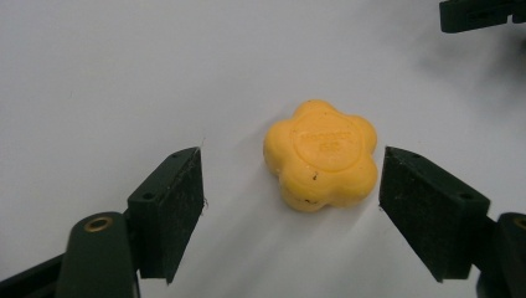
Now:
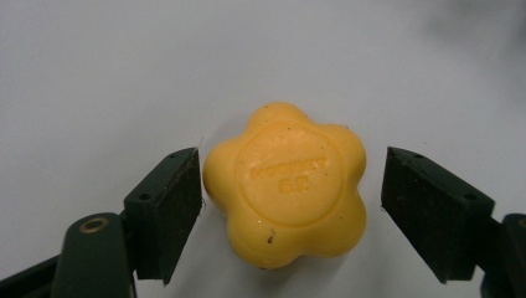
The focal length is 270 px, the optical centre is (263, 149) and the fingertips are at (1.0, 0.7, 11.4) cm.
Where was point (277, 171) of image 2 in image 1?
[318, 138]
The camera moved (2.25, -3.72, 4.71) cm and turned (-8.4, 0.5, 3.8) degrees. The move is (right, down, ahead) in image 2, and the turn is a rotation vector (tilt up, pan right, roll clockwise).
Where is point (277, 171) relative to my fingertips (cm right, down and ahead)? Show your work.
Match in image 1: (318, 138)
Lens distortion: small
Without the rotation = (318, 138) rotated by (8.4, -0.5, -3.8) degrees = (314, 94)
Shift in y = 94 - 171 = -77 px
Pixels from centre = 94 - 149 = -55 px
Depth = (focal length * move down - pixels from centre * move ahead) / shift = (270 * (-3.72) - (-55) * 4.71) / (-77) = (-1004.4 - (-259.05)) / (-77) = -745.35 / (-77) = 9.7 cm
Right of the camera = (x - centre x) * depth / focal length = (277 - 263) * 9.7 / 270 = 0.5 cm
Down from the camera = (y - centre y) * depth / focal length = (171 - 149) * 9.7 / 270 = 0.8 cm
From the fingertips = (right, down, depth) - fingertips = (0.5, 0.8, 9.7) - (1.0, 0.7, 11.4) = (-0.5, 0.1, -1.7) cm
Would the fingertips close on that exact spot? yes
